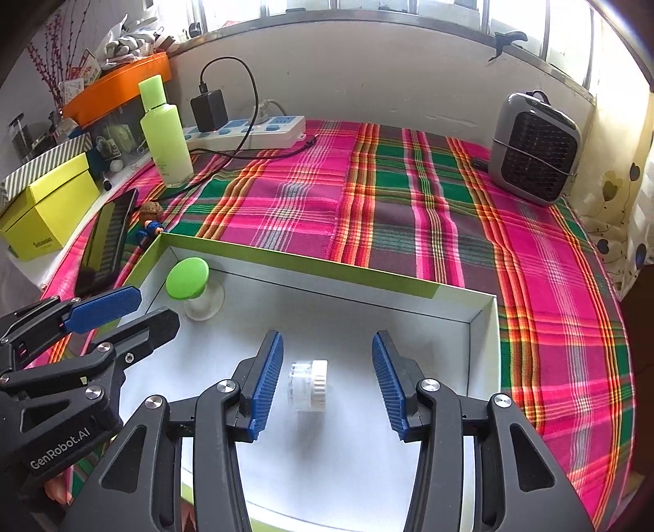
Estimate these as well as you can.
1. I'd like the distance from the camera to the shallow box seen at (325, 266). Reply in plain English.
The z-distance from the camera to the shallow box seen at (325, 266) is 14.5 cm.
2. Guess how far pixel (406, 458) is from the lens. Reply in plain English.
As far as I can tell, pixel (406, 458) is 10.5 cm from the camera.
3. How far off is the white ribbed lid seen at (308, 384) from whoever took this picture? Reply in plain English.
The estimated depth of the white ribbed lid seen at (308, 384) from the camera is 11.2 cm.
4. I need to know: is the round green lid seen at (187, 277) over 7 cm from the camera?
yes
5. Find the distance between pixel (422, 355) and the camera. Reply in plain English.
Along the camera's viewing axis, pixel (422, 355) is 14.1 cm out.
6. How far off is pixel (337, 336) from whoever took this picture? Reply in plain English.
From the viewpoint of this photo, pixel (337, 336) is 15.2 cm away.
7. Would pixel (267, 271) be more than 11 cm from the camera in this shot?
yes
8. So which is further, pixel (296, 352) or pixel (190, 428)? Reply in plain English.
Of pixel (296, 352) and pixel (190, 428), the one with the larger depth is pixel (296, 352).
